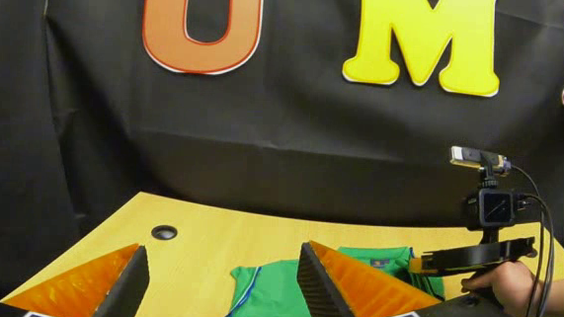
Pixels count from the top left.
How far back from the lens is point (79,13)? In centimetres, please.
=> Approximately 51.7 cm.
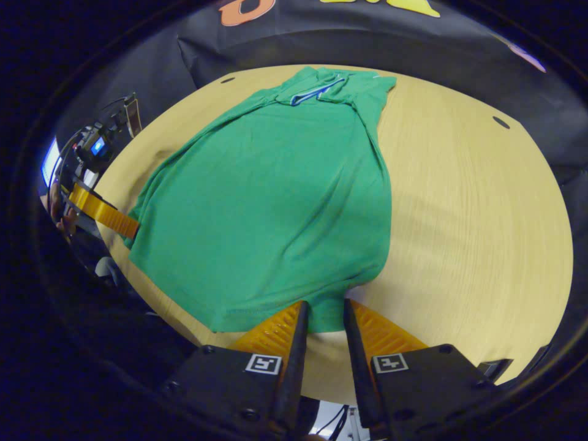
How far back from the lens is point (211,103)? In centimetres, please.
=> Approximately 37.5 cm.
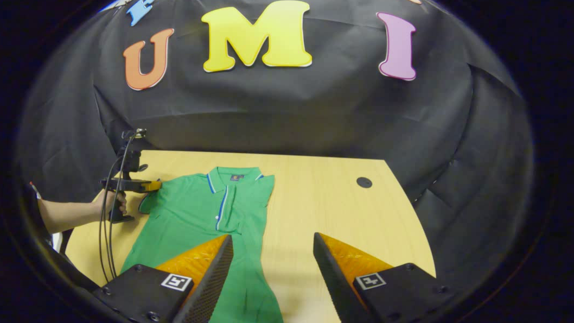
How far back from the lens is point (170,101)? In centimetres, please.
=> Approximately 51.4 cm.
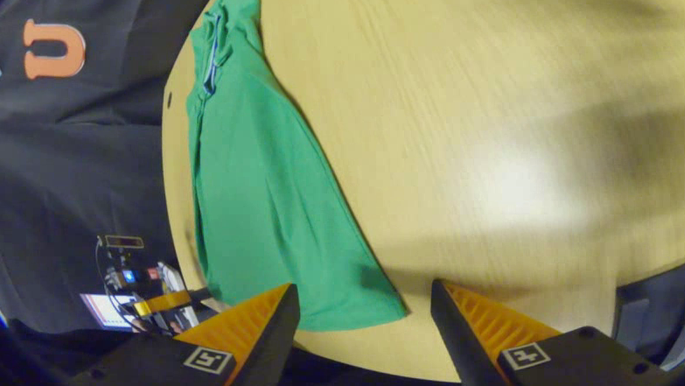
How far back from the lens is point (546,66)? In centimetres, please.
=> Approximately 9.2 cm.
